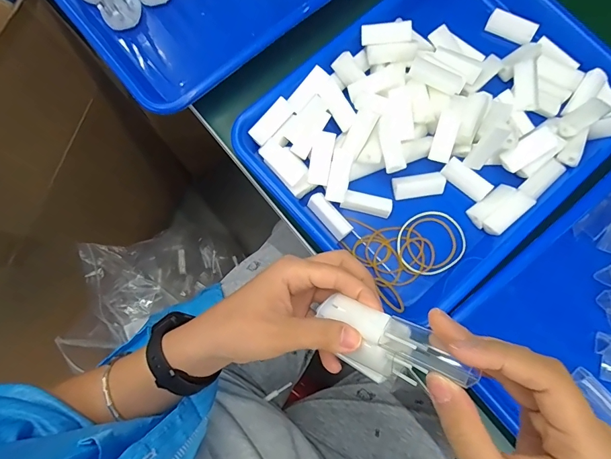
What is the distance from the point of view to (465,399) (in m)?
0.187

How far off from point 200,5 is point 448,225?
1.105 ft

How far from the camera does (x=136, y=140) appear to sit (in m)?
0.733

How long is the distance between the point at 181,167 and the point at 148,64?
52.4cm

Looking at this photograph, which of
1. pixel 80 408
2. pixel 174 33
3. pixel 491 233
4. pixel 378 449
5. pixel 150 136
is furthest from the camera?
pixel 150 136

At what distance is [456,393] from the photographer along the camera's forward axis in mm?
188

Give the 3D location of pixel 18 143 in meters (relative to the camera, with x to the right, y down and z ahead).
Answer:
(-0.386, -0.115, 0.509)

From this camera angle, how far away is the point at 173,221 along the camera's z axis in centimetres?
100.7

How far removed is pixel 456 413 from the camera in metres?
0.186

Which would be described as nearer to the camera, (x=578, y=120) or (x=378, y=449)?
(x=578, y=120)

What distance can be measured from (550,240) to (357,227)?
165mm

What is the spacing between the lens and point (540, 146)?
337 mm

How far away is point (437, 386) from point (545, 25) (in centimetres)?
36.8

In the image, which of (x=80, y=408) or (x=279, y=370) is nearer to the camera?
(x=80, y=408)

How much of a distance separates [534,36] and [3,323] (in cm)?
79.0

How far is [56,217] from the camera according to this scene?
0.600 meters

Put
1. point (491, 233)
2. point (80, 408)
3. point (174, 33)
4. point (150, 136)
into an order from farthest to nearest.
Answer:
point (150, 136) → point (174, 33) → point (491, 233) → point (80, 408)

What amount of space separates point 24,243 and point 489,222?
0.625 meters

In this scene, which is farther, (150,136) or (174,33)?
(150,136)

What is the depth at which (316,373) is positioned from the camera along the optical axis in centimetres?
75.5

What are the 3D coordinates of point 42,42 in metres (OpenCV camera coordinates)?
(-0.345, -0.245, 0.495)

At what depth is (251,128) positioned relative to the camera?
0.346 metres

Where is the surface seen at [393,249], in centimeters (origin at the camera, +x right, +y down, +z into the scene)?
(8.0, 1.8, 34.4)
